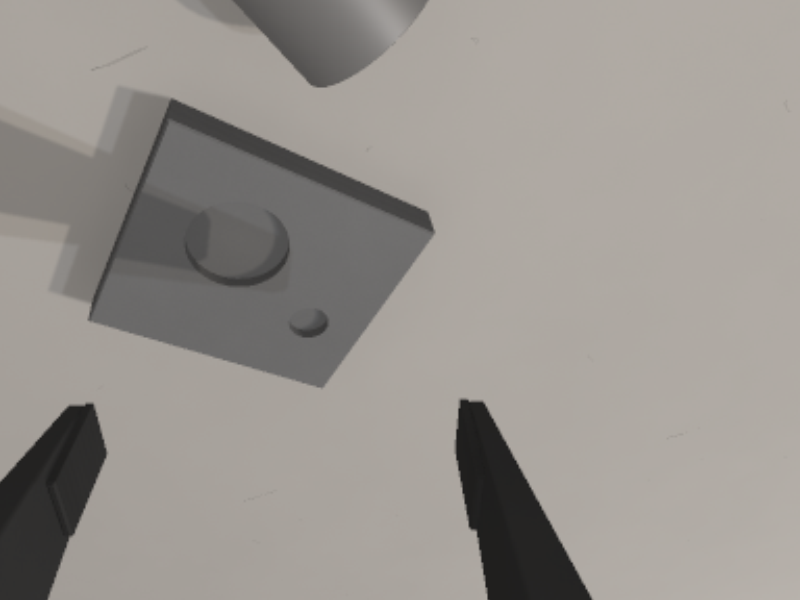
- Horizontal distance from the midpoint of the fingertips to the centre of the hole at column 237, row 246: 1.8 centimeters
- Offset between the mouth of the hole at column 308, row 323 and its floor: 0.3 centimeters
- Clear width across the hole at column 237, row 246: 2.6 centimeters
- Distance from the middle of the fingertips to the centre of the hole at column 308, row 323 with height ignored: 1.4 centimeters
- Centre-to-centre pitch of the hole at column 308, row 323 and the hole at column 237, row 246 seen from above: 3.2 centimeters
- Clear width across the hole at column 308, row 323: 1.1 centimeters
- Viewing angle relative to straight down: 41 deg
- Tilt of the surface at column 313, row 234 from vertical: 90 deg
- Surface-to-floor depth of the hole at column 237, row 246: 0.3 centimeters
